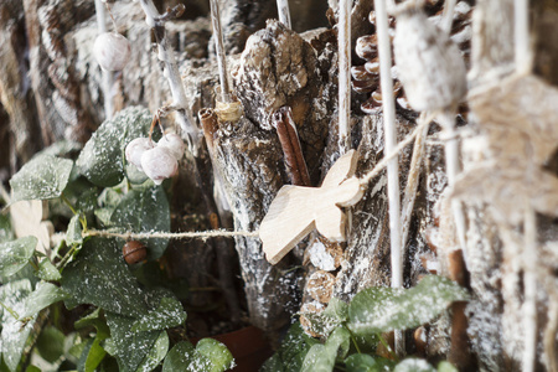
Estimate how far from the lens the ivy leaf at (402,305) is. Report lengths in inches.
Answer:
11.6 in.
What is the Euclidean distance between the ivy leaf at (402,305) and the small white ball at (112,51), in inches?
Answer:
8.7 in.
whats closer to the camera the vertical white stick at (453,172) or the small white ball at (112,51)
Answer:
The vertical white stick.
Camera-wise, pixel (259,81) or pixel (199,101), which is closer?
Answer:
Pixel (259,81).
In terms of depth, which comes first from the camera: the wooden stick at (413,182) or pixel (274,284)?
Answer:
The wooden stick at (413,182).
Checking: how far is the light wood ornament at (310,210) from my camera right now, in inches?
Answer:
13.1 in.
Along the viewing direction, how far away is pixel (481,213), in inches?
Answer:
10.9 in.
Let me check the distance from the vertical white stick at (453,172) to the wooden stick at (413,182). Report lengths in inches.
Answer:
1.5 in.
